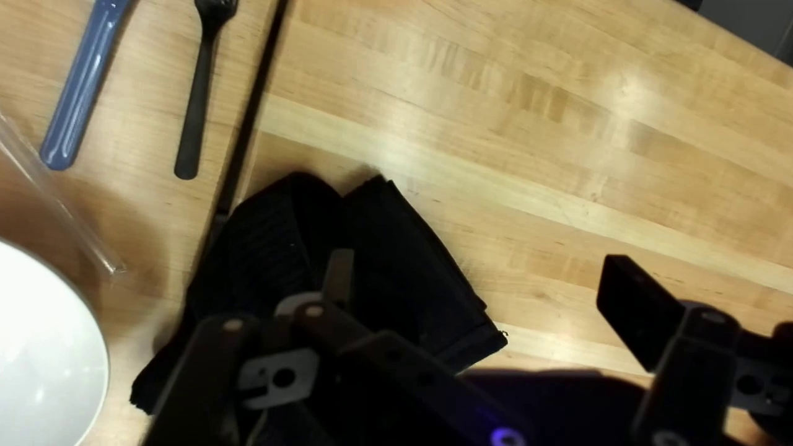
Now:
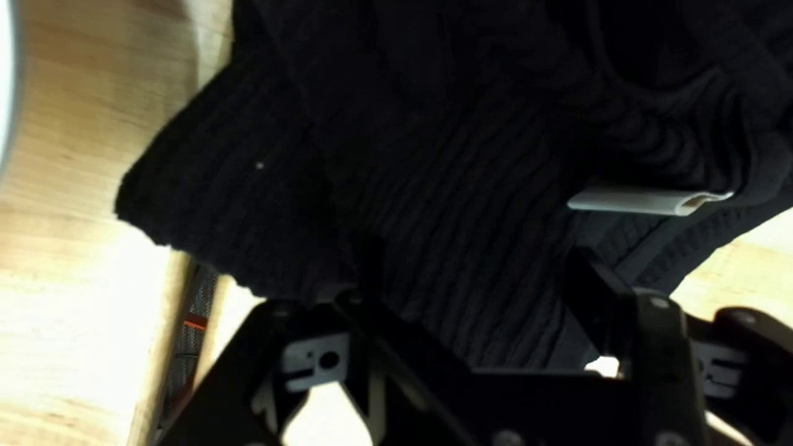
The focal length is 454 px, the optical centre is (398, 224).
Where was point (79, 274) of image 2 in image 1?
[101, 414]
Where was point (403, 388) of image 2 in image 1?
on the gripper
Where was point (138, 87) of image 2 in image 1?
[137, 327]
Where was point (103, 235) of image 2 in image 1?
[115, 394]
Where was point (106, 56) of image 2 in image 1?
[122, 316]
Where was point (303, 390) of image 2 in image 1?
on the gripper
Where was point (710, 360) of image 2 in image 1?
on the gripper
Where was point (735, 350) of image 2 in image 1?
on the gripper
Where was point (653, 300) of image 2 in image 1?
on the gripper
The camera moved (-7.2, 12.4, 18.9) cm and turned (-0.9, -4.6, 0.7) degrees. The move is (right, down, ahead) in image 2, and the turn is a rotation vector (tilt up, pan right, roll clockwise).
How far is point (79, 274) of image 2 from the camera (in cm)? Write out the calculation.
Match in image 1: (101, 414)
Lens distortion: small
With the camera's turn undone = (101, 414) rotated by (0.9, 4.6, -0.7) degrees = (154, 400)
Parallax in y = 400 - 274 = 126 px
Pixels from centre = 400 - 224 = 176 px
Depth = (focal length * move down - pixels from centre * move ahead) / parallax = (454 * 12.4 - 176 * 18.9) / 126 = (5629.6 - 3326.4) / 126 = 2303.2 / 126 = 18.3 cm
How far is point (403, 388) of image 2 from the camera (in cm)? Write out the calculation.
Match in image 1: it moves with the camera, so can't triangulate
Estimated depth: about 8.8 cm
